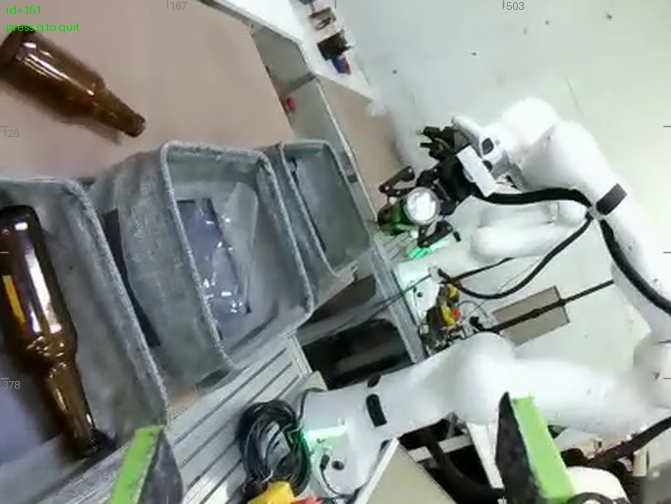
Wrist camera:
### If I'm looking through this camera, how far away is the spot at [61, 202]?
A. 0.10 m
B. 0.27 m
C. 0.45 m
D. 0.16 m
C.

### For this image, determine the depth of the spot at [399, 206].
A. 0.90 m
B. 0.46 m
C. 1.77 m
A.

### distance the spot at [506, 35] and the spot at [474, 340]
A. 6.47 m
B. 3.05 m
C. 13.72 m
B.

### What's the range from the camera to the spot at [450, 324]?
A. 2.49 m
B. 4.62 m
A.

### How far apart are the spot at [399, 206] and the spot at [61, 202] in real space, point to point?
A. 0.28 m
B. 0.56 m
B.

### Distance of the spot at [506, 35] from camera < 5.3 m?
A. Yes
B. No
A.

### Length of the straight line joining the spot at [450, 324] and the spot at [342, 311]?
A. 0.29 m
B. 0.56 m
B.

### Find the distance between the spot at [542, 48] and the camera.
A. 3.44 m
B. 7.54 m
A.

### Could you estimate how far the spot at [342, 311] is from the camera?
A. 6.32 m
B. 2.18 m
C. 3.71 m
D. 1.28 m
B.

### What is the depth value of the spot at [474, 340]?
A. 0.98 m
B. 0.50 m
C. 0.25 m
A.

